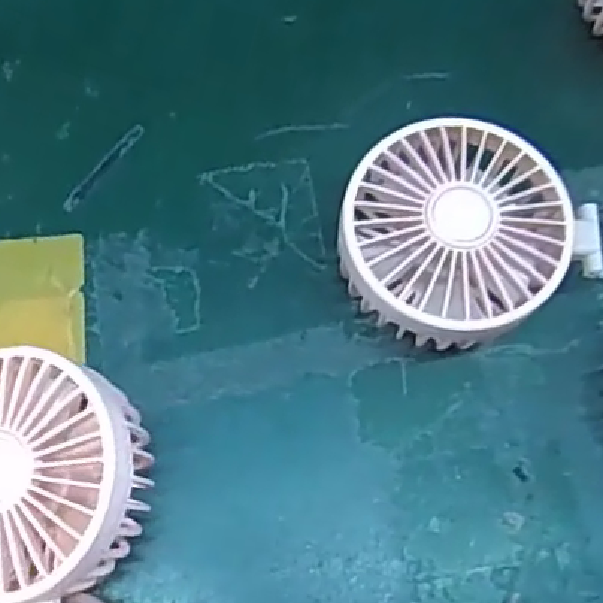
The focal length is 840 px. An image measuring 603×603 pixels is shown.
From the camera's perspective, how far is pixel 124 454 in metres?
0.268

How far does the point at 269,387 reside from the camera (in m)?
0.342

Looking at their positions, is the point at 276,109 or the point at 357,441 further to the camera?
the point at 276,109

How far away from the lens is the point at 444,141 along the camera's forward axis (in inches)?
13.41

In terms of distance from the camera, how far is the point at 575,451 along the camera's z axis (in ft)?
1.118

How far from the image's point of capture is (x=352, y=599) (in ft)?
1.027

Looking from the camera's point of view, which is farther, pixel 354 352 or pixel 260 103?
pixel 260 103

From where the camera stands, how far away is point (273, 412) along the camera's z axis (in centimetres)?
33.8

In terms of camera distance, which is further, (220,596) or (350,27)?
(350,27)

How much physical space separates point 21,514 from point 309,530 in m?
0.114

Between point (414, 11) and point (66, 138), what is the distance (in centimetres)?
17.3

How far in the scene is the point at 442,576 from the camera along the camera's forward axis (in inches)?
12.54

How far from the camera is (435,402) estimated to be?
0.345 meters

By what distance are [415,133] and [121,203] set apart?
128mm

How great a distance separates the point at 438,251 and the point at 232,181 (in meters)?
0.103

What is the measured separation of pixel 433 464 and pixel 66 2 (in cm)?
26.7

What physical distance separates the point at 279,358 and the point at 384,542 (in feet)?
0.281

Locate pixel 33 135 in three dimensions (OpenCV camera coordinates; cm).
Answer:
(-11.9, -7.3, 37.6)

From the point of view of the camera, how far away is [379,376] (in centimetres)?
34.7

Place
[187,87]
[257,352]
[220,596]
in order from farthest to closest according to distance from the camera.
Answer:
[187,87] → [257,352] → [220,596]

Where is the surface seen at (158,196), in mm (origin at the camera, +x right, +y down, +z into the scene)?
(-63, -45, 370)

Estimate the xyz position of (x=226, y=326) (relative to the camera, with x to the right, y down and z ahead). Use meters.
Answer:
(-0.032, 0.011, 0.351)

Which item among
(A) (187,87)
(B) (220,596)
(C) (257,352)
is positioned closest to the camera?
(B) (220,596)
